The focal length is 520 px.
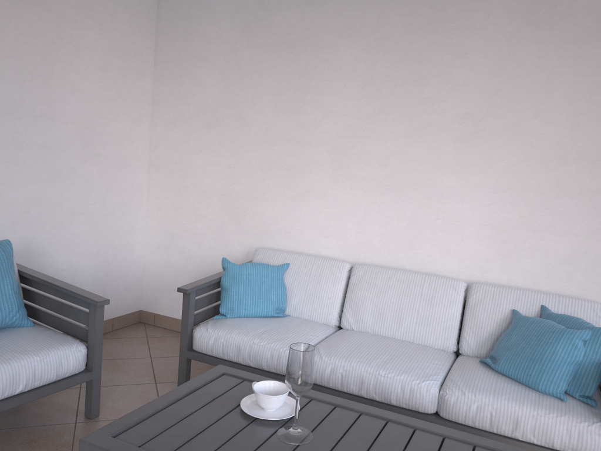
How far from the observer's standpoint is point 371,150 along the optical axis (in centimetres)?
320

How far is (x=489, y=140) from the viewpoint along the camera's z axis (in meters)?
2.90

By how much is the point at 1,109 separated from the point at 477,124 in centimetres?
263

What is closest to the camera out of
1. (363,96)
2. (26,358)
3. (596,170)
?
(26,358)

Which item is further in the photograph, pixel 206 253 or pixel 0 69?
pixel 206 253

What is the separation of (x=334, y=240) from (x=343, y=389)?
109 centimetres

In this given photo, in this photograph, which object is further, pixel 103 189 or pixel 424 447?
pixel 103 189

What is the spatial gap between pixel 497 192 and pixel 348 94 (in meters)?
1.07

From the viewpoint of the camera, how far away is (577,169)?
273 cm

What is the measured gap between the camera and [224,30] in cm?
359

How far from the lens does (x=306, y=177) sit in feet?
11.1

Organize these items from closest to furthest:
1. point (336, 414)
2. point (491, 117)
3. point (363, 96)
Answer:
point (336, 414) < point (491, 117) < point (363, 96)

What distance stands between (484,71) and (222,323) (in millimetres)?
2021

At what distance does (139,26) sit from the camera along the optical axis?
145 inches

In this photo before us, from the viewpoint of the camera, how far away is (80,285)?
3483 mm

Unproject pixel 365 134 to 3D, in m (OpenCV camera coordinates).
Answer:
(0.40, -0.56, 3.21)

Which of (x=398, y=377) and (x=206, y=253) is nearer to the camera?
(x=398, y=377)

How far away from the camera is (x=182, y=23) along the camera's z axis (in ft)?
12.2

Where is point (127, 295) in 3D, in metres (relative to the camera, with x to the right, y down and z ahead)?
(-1.30, 0.53, 3.90)

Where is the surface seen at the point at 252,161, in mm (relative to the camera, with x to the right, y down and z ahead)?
(-331, -439, 3558)

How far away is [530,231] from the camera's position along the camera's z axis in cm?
284

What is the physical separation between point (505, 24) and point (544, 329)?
1.63 m

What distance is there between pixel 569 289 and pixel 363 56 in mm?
1780
